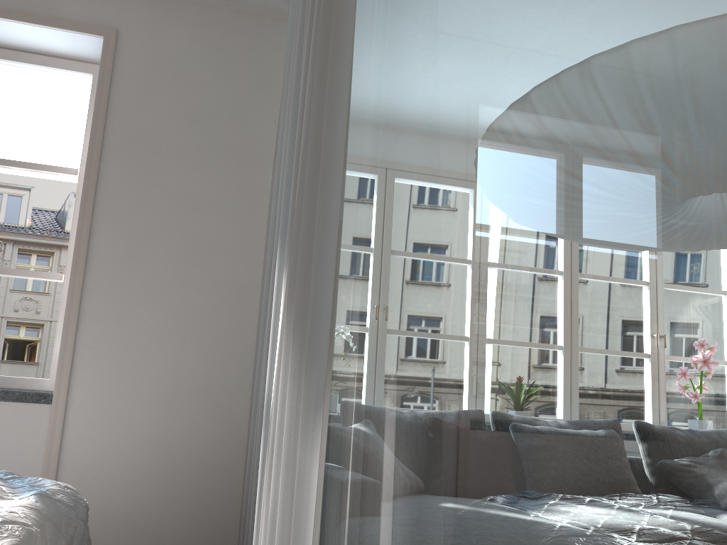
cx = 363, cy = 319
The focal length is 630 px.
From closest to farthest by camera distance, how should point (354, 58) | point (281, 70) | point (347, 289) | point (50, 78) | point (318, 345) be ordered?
point (318, 345), point (347, 289), point (354, 58), point (281, 70), point (50, 78)

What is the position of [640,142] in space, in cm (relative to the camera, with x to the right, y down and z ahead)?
(19, -12, 43)

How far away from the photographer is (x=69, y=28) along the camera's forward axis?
2925 mm

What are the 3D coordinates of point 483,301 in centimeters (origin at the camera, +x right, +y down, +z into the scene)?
(13, -2, 67)

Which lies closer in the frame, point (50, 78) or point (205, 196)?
point (205, 196)

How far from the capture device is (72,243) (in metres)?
3.02

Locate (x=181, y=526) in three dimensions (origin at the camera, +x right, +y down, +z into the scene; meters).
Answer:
(-0.79, 0.89, 2.72)

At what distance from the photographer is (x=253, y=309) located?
115 inches

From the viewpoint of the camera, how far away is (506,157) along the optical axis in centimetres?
65

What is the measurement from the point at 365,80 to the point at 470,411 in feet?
3.38

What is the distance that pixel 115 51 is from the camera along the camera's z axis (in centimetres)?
297

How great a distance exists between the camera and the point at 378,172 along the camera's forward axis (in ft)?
4.07

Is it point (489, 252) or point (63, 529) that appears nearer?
point (489, 252)

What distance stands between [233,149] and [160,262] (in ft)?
2.15

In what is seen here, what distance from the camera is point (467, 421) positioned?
0.68 metres

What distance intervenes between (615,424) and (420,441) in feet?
1.38

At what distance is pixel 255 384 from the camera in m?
2.36

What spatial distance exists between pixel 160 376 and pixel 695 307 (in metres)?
2.68

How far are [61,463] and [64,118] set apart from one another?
3044 cm

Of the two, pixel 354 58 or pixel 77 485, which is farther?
pixel 77 485

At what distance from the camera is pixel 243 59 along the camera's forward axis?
10.2 feet

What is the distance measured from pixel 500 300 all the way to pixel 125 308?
2486 millimetres

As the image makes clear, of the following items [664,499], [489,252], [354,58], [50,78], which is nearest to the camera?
[664,499]
